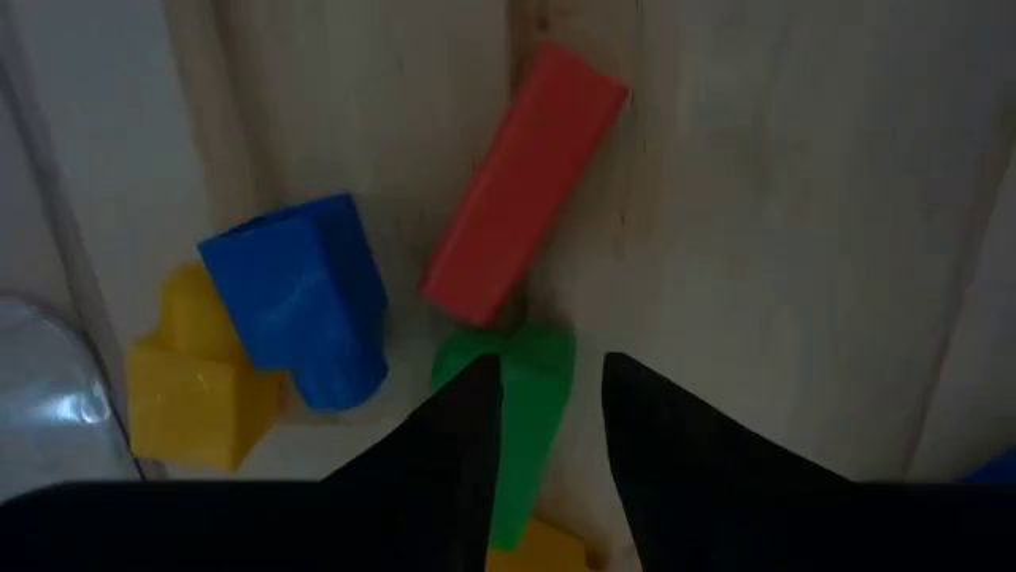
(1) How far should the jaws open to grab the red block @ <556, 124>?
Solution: 2.4 centimeters
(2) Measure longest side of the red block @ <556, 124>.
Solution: 7.7 centimeters
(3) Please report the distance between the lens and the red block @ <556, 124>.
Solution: 13.6 centimeters
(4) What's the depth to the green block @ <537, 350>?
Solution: 15.2 centimeters
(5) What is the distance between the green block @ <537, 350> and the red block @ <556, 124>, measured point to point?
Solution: 6.4 centimeters
